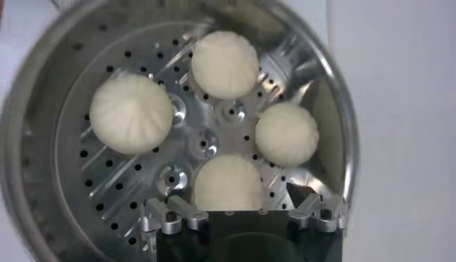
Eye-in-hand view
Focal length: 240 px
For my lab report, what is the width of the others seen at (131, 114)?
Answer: It's about 0.073 m across.
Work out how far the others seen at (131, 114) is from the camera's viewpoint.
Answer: It's roughly 0.201 m from the lens.
